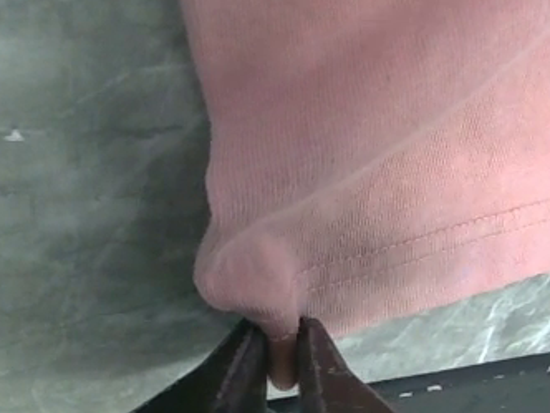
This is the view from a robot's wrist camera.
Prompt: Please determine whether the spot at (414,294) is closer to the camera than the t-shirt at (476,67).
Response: nope

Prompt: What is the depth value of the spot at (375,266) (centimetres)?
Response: approximately 14.8 cm

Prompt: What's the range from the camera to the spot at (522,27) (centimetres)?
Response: approximately 11.6 cm

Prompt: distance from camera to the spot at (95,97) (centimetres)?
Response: approximately 10.2 cm

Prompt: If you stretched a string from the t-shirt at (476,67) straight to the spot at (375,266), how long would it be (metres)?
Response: approximately 0.051 m

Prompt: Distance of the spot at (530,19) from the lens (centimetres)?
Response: approximately 11.5 cm

